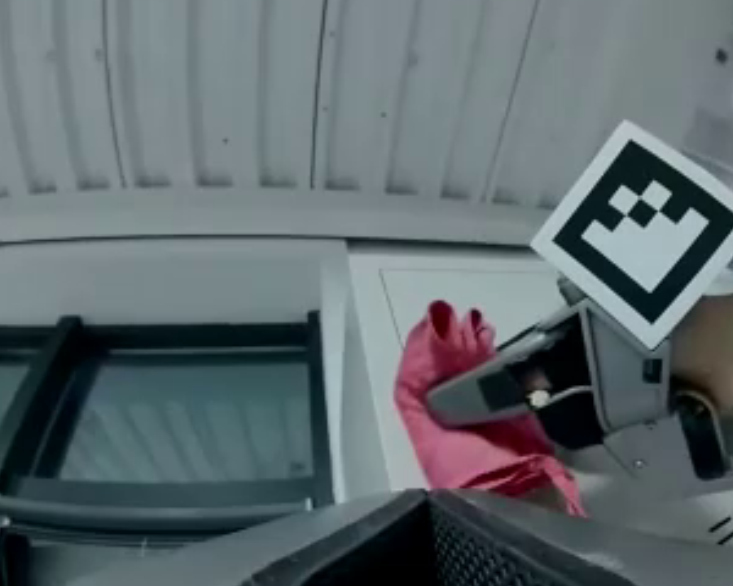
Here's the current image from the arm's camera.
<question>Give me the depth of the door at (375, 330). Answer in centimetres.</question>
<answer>30.5 centimetres</answer>
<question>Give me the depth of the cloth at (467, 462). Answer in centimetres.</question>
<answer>19.1 centimetres</answer>
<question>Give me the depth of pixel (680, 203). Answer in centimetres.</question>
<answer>10.3 centimetres</answer>
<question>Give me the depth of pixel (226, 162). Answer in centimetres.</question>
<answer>133.9 centimetres</answer>
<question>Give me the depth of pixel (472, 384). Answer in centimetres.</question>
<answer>18.4 centimetres</answer>
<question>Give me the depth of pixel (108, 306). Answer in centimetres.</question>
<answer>126.1 centimetres</answer>
